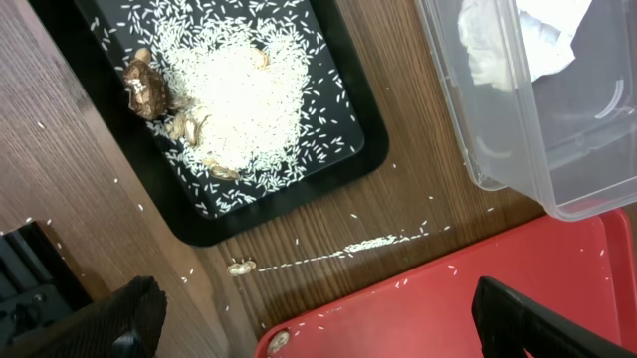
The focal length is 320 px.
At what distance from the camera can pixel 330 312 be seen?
0.332 meters

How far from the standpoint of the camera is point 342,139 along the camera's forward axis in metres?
0.289

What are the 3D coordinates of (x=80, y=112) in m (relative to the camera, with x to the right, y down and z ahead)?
(-0.198, -0.056, 0.265)

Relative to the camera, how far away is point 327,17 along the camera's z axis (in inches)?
10.14

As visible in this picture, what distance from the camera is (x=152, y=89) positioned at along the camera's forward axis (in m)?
0.249

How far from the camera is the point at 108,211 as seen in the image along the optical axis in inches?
11.30

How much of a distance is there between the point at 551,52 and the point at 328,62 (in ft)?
0.611

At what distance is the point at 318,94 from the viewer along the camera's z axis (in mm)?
278

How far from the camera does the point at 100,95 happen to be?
0.238 meters

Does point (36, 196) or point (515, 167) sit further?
point (36, 196)

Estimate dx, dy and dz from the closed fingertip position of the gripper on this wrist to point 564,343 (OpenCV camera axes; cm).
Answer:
(4.8, -0.3, -3.5)

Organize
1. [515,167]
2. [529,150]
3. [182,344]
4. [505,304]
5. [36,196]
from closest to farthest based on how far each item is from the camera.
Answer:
[505,304] → [529,150] → [515,167] → [36,196] → [182,344]

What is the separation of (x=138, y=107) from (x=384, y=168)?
215 millimetres

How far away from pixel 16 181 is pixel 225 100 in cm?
19.2

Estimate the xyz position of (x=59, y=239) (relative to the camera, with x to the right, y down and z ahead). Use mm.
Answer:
(-234, 53, 288)

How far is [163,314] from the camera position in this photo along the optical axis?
0.096 meters

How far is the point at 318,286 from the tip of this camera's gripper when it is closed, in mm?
242

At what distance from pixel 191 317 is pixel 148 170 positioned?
15.9 centimetres

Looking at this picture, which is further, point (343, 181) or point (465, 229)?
point (465, 229)

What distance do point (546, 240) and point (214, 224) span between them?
1.114ft

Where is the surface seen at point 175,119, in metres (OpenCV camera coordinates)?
(-0.120, -0.050, 0.269)

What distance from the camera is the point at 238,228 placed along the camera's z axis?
0.916 feet

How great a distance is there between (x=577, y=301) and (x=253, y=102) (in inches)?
16.26

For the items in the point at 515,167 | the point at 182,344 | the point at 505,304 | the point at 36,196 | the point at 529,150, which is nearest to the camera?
the point at 505,304

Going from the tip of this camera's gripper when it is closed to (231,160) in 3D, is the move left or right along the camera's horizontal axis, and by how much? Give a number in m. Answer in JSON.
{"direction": "left", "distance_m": 0.075}

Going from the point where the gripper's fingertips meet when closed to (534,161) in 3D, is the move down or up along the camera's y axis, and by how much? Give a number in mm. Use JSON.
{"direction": "up", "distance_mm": 46}
